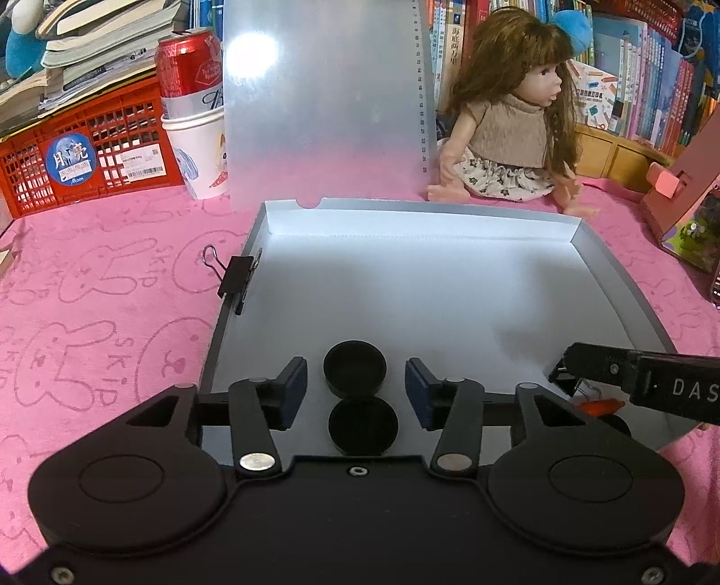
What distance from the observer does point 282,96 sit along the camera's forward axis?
0.298 metres

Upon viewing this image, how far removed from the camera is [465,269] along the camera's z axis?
0.252m

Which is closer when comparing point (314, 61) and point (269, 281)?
point (269, 281)

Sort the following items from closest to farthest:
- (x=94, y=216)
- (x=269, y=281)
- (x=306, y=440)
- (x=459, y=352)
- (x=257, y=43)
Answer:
(x=306, y=440) → (x=459, y=352) → (x=269, y=281) → (x=257, y=43) → (x=94, y=216)

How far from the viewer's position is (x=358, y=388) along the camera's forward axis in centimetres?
16.9

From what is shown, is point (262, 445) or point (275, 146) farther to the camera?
point (275, 146)

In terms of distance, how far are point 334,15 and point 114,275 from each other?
0.339 metres

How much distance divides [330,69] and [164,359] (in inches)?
12.19

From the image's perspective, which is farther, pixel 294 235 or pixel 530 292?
pixel 294 235

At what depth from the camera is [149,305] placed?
0.711ft

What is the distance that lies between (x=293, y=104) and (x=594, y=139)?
441mm

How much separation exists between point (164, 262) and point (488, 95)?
36.1 centimetres

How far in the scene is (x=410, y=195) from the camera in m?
0.344

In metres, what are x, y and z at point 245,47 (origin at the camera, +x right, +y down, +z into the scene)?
(-0.115, -0.239, 0.265)

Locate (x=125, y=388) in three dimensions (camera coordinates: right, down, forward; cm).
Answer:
(-14.6, 6.6, 16.6)

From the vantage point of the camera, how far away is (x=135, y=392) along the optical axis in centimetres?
16.5

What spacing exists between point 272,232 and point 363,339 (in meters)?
0.126

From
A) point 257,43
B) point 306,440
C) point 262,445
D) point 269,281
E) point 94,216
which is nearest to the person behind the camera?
point 262,445

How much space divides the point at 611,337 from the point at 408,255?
0.181 meters

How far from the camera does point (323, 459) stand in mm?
61

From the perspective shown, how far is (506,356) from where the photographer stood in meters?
0.196

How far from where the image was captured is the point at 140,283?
0.765 feet

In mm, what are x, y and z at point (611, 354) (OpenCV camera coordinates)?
(128, 36, 131)
